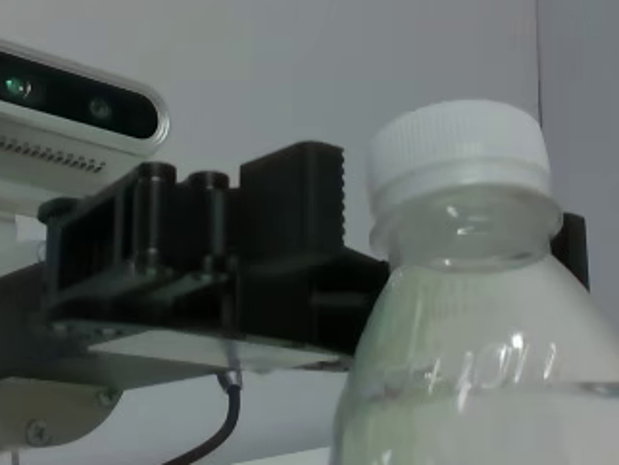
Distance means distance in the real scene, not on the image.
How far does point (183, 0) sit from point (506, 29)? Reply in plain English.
In the real scene, point (506, 29) and point (183, 0) are separated by 24.1 cm, point to point.
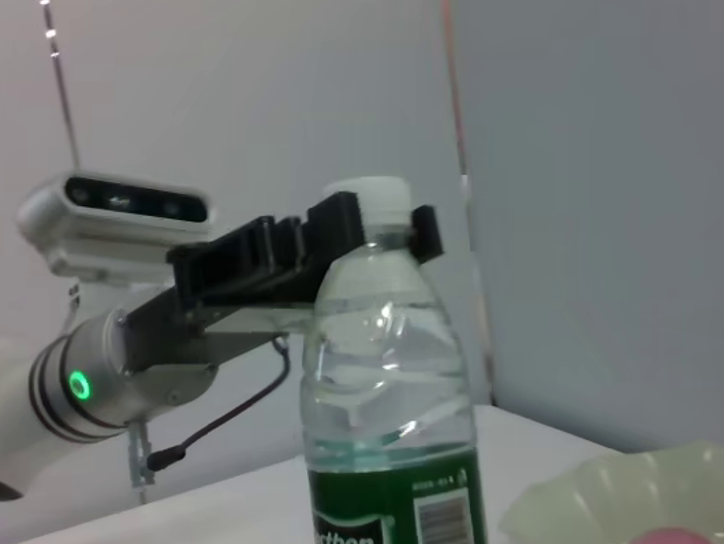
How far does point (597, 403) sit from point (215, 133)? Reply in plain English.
In the real scene, point (215, 133) and point (597, 403) are separated by 45.7 cm, point to point.
